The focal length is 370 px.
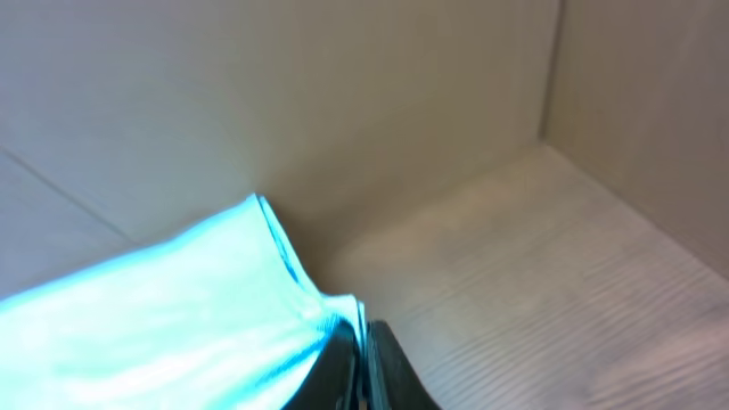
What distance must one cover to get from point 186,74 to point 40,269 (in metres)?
0.312

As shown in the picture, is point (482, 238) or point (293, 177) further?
point (482, 238)

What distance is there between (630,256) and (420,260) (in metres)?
0.319

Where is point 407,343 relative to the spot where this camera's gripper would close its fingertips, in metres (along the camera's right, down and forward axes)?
(0.071, 0.180, 0.473)

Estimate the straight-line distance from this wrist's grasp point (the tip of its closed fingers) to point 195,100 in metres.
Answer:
0.372

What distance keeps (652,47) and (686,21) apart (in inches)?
1.80

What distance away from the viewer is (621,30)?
47.0 centimetres

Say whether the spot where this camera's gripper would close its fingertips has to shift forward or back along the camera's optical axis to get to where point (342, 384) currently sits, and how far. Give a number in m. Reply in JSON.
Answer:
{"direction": "back", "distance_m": 0.034}

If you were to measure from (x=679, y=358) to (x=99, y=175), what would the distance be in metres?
0.731

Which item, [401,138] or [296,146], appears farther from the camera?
[401,138]

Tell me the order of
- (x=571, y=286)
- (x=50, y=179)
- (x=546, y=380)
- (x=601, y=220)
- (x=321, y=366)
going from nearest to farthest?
1. (x=321, y=366)
2. (x=50, y=179)
3. (x=546, y=380)
4. (x=571, y=286)
5. (x=601, y=220)

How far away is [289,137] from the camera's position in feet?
1.550

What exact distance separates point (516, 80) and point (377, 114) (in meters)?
0.242

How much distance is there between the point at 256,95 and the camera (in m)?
0.415

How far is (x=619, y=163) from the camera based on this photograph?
22.87 inches

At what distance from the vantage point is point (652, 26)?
0.434 metres

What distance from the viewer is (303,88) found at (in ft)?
1.423

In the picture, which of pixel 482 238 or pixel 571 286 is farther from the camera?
pixel 482 238

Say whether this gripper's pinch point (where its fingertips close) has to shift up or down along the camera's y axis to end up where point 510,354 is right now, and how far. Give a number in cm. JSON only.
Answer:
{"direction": "down", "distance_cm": 17.9}

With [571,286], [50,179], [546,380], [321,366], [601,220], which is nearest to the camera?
[321,366]

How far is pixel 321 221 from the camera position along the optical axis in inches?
24.14

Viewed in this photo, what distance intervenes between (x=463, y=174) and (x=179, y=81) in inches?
19.55

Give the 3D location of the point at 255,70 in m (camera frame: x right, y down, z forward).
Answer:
(-0.113, -0.143, 0.395)

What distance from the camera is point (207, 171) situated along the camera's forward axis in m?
0.455

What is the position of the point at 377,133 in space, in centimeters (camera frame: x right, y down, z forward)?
(2.3, -10.0, 53.3)

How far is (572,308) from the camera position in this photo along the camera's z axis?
536 millimetres

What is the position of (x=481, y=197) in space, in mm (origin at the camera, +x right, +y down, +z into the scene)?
(225, -11, 692)
